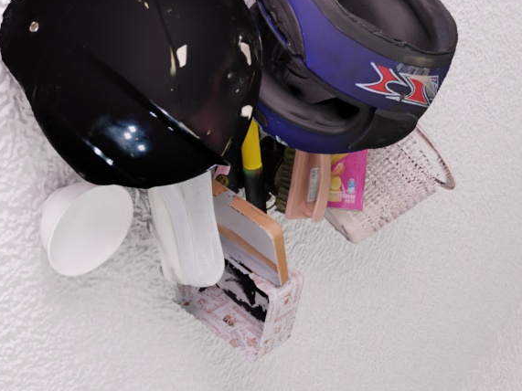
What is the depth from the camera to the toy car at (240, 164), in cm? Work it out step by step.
Opposite edges: (252, 120), (261, 202)
Real size across the line of sight ≈ 11.8 cm
Size in pixels = √((261 - 252)² + (202 - 120)²) = 82 px
Focal length ≈ 840 px
Depth = focal length · real size / size in pixels = 840 · 11.8 / 82 = 120.9 cm
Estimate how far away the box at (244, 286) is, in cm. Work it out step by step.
Opposite edges: (212, 181), (255, 359)
Real size across the line of sight ≈ 25.8 cm
Size in pixels = √((255 - 212)² + (359 - 181)²) = 183 px
Depth = focal length · real size / size in pixels = 840 · 25.8 / 183 = 118.4 cm
